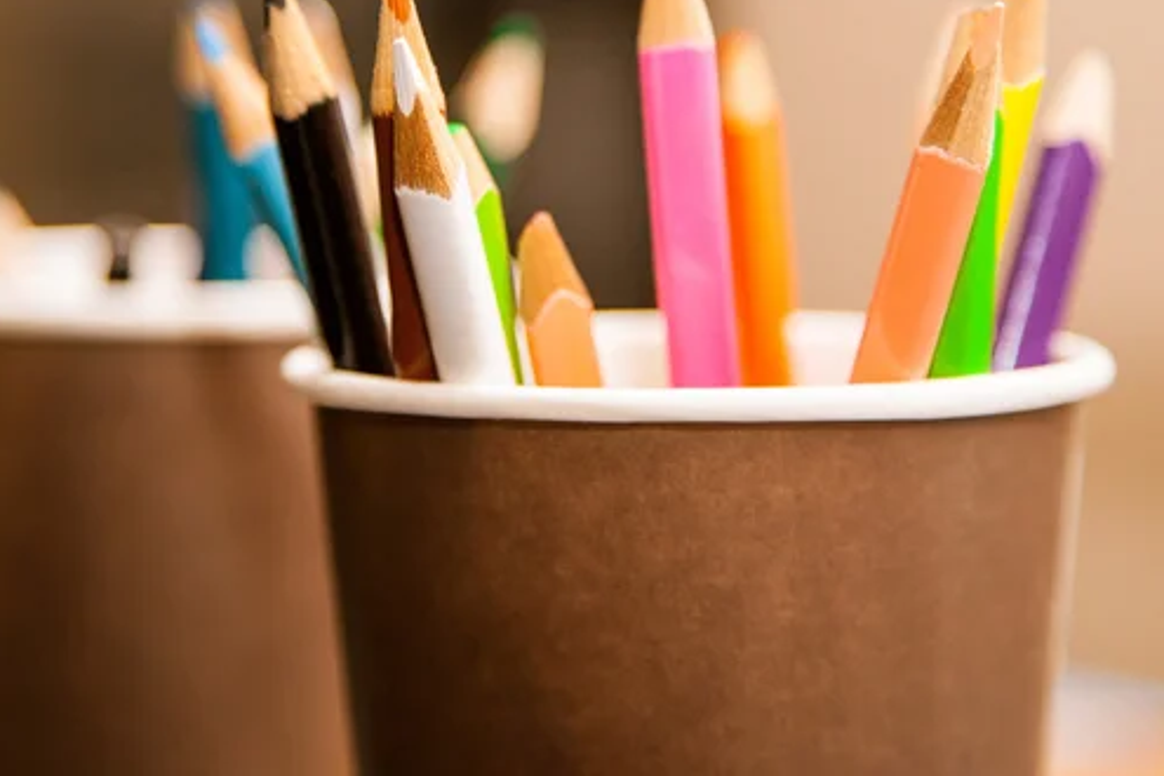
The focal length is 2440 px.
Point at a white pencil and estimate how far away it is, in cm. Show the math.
Position in the image: (445, 238)
Edge pixels: (396, 41), (480, 384)
Apparent size = √((480 - 396)² + (384 - 41)²) = 353 px
Physical size ≈ 3.5 cm
Depth = focal length · physical size / apparent size = 2440 · 3.5 / 353 = 24.2 cm
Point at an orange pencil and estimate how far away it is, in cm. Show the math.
Position in the image: (932, 217)
Edge pixels: (885, 382), (998, 5)
Apparent size = √((998 - 885)² + (382 - 5)²) = 394 px
Physical size ≈ 3.8 cm
Depth = focal length · physical size / apparent size = 2440 · 3.8 / 394 = 23.5 cm
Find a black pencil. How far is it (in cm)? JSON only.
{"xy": [320, 186], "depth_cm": 24.9}
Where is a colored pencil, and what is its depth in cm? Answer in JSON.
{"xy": [687, 163], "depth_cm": 24.6}
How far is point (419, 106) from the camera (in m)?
0.23
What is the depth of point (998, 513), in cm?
23.8
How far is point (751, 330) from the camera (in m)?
0.27
